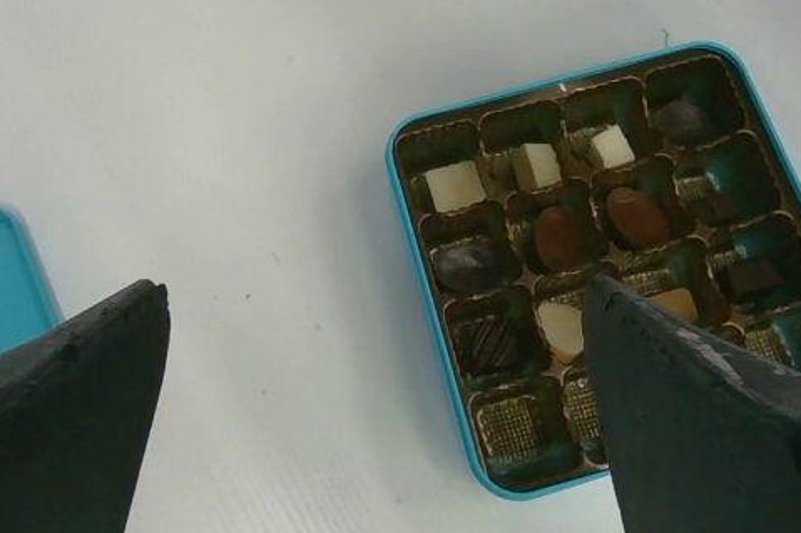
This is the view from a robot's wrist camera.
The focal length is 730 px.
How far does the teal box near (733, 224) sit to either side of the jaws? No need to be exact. right 18cm
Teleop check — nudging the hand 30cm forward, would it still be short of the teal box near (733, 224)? no
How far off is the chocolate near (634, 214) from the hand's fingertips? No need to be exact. approx. 25cm
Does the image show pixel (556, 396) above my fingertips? no
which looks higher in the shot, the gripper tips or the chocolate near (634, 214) the chocolate near (634, 214)
